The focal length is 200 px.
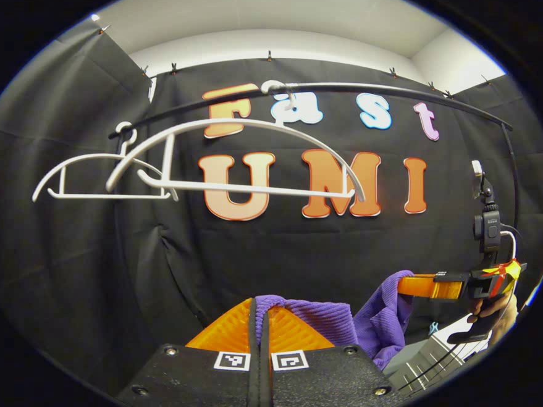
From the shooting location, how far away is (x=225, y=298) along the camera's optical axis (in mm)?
802

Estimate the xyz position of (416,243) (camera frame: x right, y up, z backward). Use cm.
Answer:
(63.7, -19.2, -67.9)

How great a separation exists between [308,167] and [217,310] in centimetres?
87.6

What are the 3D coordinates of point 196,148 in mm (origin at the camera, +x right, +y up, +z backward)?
(-323, 275, -789)

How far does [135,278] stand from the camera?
0.595 meters

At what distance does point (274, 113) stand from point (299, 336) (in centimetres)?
85.2

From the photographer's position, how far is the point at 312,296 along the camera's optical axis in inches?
30.29

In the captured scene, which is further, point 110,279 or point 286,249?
point 286,249

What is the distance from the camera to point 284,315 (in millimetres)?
113

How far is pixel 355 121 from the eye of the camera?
0.778m

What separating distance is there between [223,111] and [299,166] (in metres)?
0.435

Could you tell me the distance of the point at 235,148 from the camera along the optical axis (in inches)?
30.62

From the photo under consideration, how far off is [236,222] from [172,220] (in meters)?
0.307

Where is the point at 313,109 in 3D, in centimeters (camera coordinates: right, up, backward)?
(18.7, 46.1, -75.4)

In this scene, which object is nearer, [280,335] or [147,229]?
[280,335]

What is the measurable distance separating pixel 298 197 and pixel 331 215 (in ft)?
0.524

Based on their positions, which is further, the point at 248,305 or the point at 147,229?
the point at 147,229

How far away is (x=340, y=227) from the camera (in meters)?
0.764

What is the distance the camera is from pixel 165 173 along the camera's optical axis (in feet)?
0.589

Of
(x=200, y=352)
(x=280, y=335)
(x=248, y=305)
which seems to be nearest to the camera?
(x=200, y=352)

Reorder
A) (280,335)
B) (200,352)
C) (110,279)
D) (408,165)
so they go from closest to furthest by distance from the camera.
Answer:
(200,352) < (280,335) < (110,279) < (408,165)

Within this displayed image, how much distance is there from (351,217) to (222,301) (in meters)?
0.727

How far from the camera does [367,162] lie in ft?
2.512
